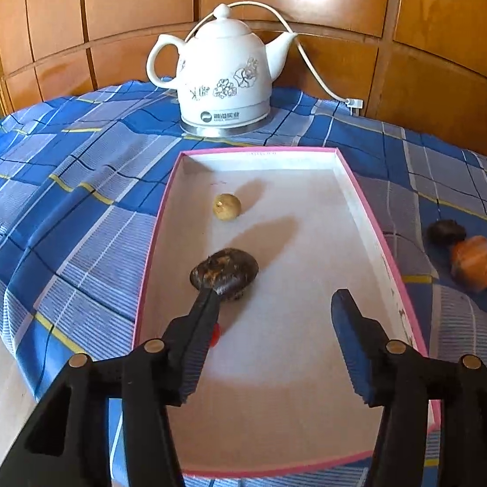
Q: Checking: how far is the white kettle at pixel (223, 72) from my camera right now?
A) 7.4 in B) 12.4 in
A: B) 12.4 in
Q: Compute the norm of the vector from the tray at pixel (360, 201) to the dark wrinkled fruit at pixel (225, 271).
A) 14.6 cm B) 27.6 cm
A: A) 14.6 cm
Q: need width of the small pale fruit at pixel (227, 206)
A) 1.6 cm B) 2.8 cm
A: B) 2.8 cm
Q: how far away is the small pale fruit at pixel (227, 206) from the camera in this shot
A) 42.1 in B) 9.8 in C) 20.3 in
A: B) 9.8 in
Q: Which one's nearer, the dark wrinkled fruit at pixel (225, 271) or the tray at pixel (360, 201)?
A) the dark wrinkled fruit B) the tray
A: A) the dark wrinkled fruit
